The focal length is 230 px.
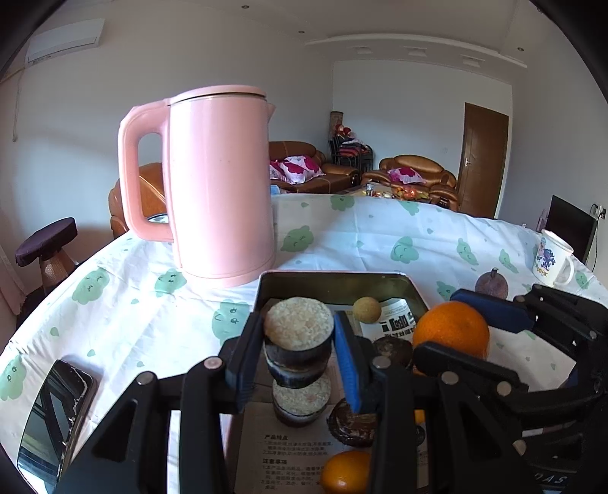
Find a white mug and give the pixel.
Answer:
[551, 258]

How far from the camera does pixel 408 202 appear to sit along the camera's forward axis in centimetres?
40.6

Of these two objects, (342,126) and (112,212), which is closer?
(112,212)

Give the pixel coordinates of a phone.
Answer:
(57, 414)

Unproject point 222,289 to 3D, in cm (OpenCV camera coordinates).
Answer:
(-8.9, 3.5, 26.6)

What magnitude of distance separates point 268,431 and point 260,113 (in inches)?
11.44

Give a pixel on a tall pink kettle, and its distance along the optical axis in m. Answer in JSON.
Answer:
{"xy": [220, 182], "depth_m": 0.222}

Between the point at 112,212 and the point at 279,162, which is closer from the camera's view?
the point at 112,212

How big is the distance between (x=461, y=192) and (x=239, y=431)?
459.7cm

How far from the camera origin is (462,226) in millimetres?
378

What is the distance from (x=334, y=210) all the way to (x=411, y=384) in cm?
35.4

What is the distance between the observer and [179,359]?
17.3cm

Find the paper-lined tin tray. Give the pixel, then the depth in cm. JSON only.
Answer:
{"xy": [334, 279], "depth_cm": 22.6}

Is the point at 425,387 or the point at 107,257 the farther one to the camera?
the point at 107,257

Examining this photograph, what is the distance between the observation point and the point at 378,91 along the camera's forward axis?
3356 mm

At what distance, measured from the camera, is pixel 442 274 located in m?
0.30

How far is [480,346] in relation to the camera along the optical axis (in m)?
0.08

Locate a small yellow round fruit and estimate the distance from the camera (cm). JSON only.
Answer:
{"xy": [367, 310], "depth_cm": 21.1}

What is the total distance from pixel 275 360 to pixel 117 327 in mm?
206

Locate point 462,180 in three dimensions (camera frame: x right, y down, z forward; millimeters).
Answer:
(2969, -1428, 3229)

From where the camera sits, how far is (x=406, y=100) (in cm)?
316.4

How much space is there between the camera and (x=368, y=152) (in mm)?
3810
